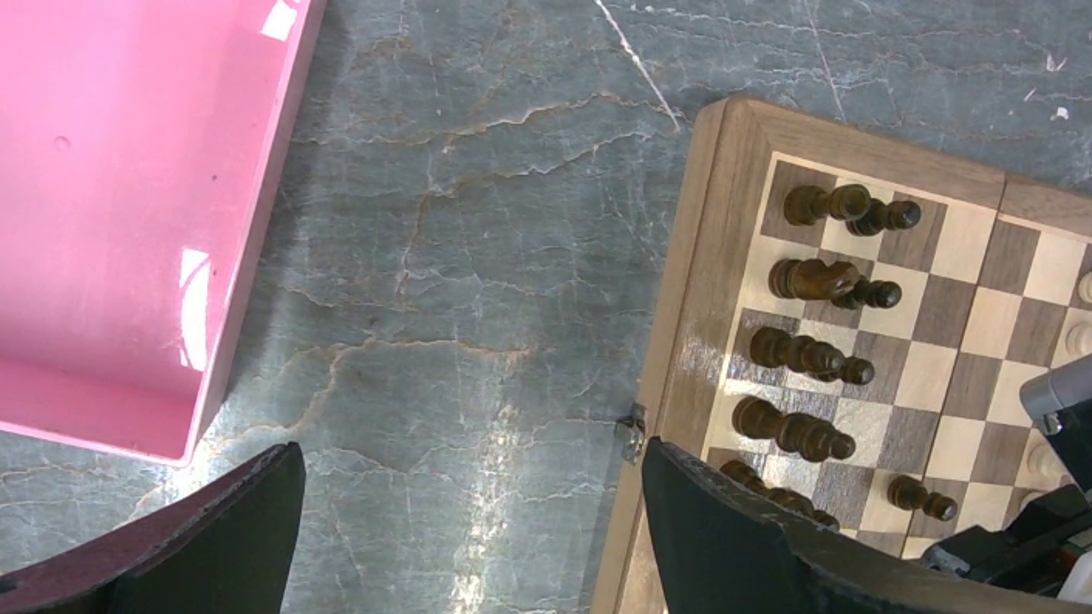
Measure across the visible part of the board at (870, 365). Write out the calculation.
Real size ≈ 16.5 cm
Endpoints: (829, 510), (932, 152)
Size in the image = √((932 - 829)² + (510 - 152)²) = 373 px
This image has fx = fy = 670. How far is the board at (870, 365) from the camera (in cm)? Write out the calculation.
Depth = focal length × real size / size in the image = 670 × 16.5 / 373 = 29.6 cm
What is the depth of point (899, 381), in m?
0.304
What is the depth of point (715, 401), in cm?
28.5
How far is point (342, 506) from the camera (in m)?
0.282
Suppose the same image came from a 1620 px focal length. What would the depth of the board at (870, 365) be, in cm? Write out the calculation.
Depth = focal length × real size / size in the image = 1620 × 16.5 / 373 = 71.7 cm
